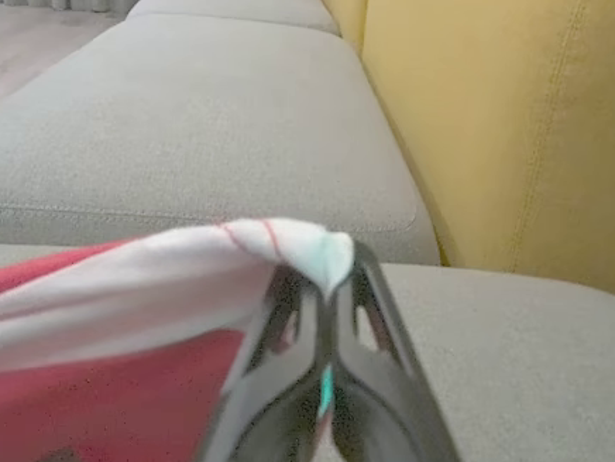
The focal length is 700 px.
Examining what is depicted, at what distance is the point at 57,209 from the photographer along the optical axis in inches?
26.01

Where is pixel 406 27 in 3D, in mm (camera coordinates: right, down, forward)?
(167, -343, 1157)

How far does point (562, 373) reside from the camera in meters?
0.42

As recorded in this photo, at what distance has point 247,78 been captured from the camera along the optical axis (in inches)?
41.42

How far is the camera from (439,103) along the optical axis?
894 mm

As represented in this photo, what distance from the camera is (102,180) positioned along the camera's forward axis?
0.69 m

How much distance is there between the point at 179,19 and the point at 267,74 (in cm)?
53.9

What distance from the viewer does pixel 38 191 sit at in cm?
67.0

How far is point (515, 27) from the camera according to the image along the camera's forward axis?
0.67 meters

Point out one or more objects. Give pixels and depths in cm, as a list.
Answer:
- yellow backrest (603, 67): 59.1 cm

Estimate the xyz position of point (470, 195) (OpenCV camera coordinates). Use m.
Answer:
(0.174, -0.038, 0.740)

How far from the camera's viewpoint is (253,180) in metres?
0.71
